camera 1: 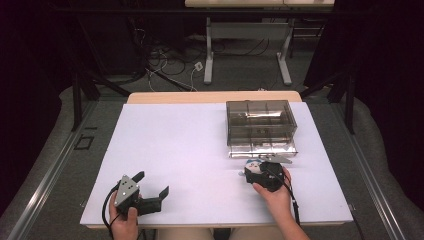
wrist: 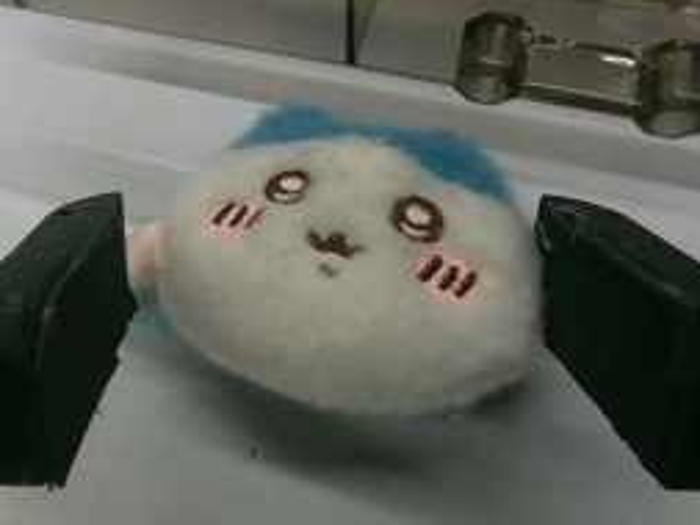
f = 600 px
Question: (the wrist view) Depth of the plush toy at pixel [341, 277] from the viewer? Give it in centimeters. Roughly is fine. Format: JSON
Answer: {"value_cm": 9}

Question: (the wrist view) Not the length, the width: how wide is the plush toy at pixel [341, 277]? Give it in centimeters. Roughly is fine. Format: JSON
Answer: {"value_cm": 5}

